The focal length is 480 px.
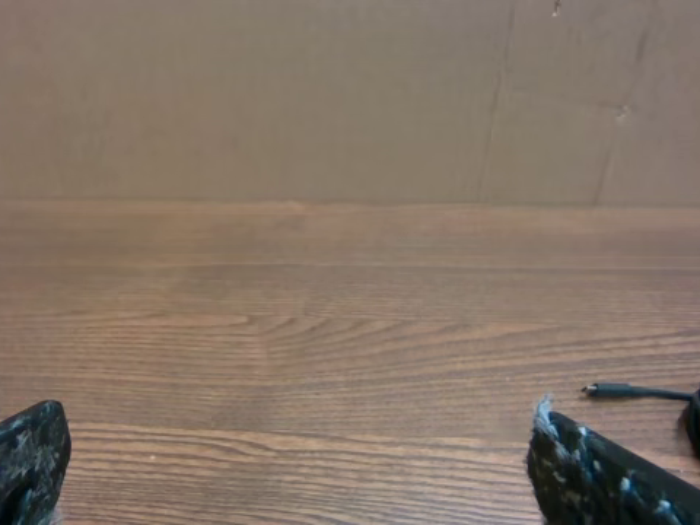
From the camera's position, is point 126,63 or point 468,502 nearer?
point 468,502

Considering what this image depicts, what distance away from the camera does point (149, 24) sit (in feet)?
1.71

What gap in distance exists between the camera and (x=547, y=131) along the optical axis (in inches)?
23.04

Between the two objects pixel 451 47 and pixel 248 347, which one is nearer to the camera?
pixel 248 347

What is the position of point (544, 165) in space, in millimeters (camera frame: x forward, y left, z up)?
(605, -238, 119)

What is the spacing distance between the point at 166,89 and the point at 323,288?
1.070ft

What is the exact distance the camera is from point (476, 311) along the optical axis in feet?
1.37

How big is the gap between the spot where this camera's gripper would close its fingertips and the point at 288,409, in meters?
0.23

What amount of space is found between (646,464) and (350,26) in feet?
1.77

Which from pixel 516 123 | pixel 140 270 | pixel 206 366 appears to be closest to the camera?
pixel 206 366

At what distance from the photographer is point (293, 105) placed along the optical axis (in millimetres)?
568

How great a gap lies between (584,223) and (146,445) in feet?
1.69

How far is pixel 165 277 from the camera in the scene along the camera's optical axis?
0.45m

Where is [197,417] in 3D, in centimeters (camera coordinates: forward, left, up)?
(30.6, 10.1, -10.3)

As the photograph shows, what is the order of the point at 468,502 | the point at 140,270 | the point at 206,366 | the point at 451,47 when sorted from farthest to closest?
the point at 451,47
the point at 140,270
the point at 206,366
the point at 468,502

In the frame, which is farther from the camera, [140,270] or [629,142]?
[629,142]

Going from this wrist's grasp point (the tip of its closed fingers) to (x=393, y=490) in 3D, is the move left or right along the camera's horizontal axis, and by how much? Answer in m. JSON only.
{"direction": "right", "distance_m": 0.033}

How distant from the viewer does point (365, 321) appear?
0.40 metres

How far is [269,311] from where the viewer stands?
1.346ft

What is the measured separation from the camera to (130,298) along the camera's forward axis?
422mm

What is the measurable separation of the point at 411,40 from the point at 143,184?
15.15 inches

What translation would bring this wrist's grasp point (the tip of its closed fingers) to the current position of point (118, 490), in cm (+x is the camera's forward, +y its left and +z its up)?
(16.3, 12.2, -9.7)

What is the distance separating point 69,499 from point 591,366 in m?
0.36

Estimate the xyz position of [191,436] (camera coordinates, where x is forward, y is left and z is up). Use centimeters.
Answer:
(29.3, 10.1, -11.1)

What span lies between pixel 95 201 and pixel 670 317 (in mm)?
656

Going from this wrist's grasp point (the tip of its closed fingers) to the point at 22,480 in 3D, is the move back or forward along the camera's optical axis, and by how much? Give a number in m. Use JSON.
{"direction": "back", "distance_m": 0.020}

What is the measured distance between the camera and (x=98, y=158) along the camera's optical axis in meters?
0.60
